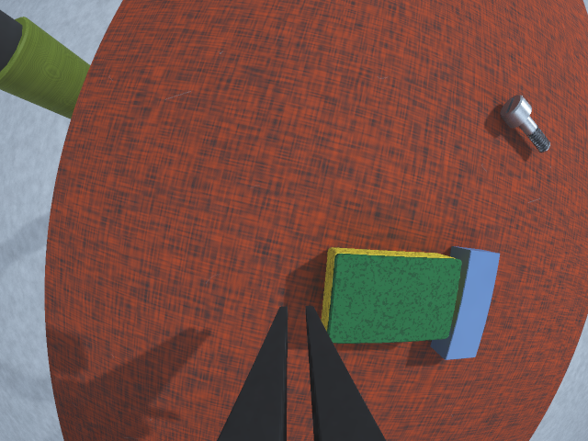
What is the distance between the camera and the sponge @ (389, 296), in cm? Approximately 17.4 cm.
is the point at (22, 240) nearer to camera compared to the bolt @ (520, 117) No.
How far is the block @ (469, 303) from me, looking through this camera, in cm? Its depth is about 18.5 cm.
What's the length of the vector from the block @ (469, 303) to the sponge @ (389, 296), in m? I get 0.074 m.
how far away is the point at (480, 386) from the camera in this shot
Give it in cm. Approximately 21.9 cm.
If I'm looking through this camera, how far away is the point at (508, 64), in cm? About 20.9 cm from the camera.
